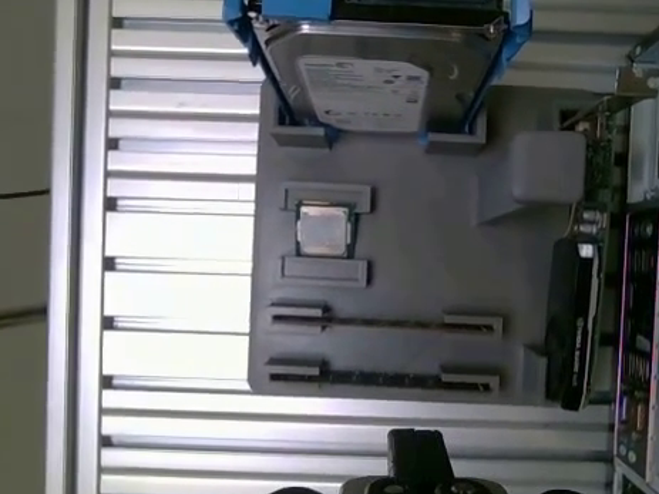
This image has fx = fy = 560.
Prompt: Which is the more distant of point (217,67) and point (0,254)?
Response: Point (0,254).

Prompt: What is the Euclidean distance between point (29,177) and point (113,426)? Measure in centimeters.
Response: 102.4 cm.

Prompt: What's the camera depth reading for point (419,397)? Measure in centimeters.
Response: 36.0 cm.

Prompt: please estimate depth for point (534,9)
Measure in centimeters.
Response: 36.5 cm.

Prompt: Tell me the distance between the camera and point (29,177). Measure in centimeters.
Response: 124.1 cm.

